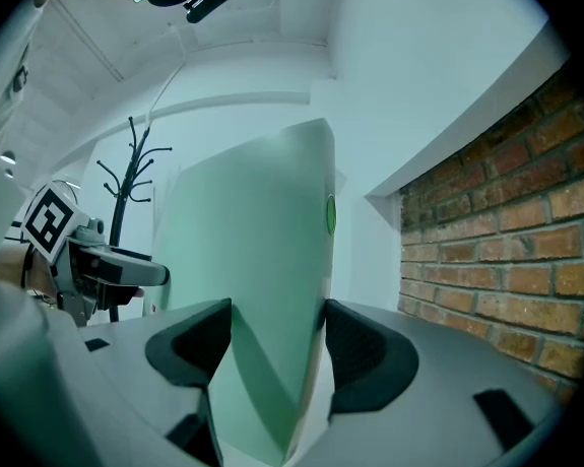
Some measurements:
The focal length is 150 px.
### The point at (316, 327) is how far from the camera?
7.9 cm

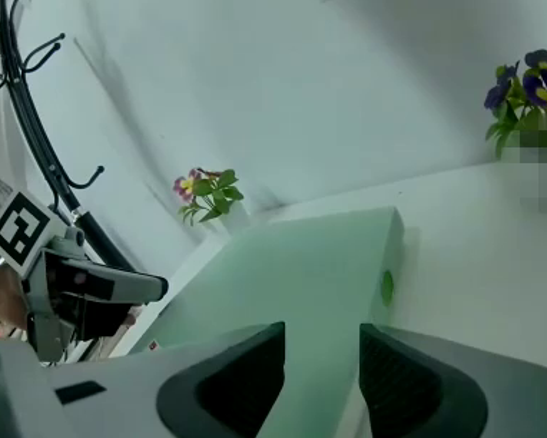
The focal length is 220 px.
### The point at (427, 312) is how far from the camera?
14.3 cm

